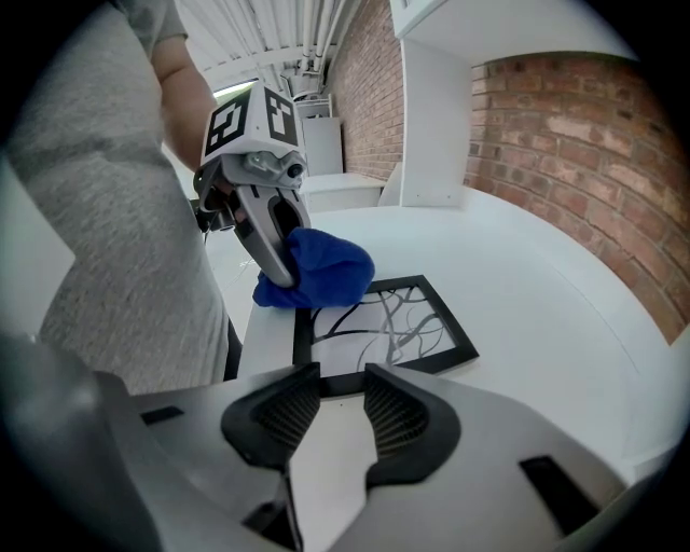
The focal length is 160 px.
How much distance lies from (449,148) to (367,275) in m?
0.54

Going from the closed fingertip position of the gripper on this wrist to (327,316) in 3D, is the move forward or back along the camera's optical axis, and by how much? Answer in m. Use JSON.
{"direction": "forward", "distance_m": 0.063}

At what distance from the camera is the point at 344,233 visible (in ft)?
1.10

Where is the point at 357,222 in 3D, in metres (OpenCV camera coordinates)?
(0.031, -0.138, 0.380)

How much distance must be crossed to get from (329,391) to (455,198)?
0.65m

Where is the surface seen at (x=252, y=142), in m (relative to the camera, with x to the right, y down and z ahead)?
(-0.069, -0.104, 0.092)

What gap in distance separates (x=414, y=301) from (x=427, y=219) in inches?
12.20

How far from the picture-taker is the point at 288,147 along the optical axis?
124 mm

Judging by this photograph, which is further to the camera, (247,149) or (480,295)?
(480,295)

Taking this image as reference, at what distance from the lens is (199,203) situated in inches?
4.29

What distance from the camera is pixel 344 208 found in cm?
99.6

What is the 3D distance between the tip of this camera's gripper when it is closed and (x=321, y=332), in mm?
50

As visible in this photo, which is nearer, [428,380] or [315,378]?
[428,380]

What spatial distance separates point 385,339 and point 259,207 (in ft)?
0.54

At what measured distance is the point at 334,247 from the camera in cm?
13.3

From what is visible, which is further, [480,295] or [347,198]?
[347,198]

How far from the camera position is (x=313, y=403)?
9.4 cm

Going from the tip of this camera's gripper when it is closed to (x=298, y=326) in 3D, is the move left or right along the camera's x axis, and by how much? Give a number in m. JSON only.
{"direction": "left", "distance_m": 0.041}

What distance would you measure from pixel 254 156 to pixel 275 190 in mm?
41

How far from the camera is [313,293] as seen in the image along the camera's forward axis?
0.15m

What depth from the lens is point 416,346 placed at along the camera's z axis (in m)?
0.14

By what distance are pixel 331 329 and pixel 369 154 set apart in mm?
1644

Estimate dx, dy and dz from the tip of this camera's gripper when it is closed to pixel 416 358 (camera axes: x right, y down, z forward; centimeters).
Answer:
(7.1, 1.7, 2.2)

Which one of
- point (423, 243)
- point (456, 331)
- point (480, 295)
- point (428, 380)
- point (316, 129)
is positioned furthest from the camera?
point (316, 129)

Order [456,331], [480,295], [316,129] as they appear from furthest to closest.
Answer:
[316,129] > [480,295] > [456,331]

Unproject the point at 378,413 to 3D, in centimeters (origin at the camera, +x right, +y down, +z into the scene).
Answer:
(2.2, 8.4, 8.4)

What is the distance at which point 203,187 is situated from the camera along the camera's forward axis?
10.1 cm
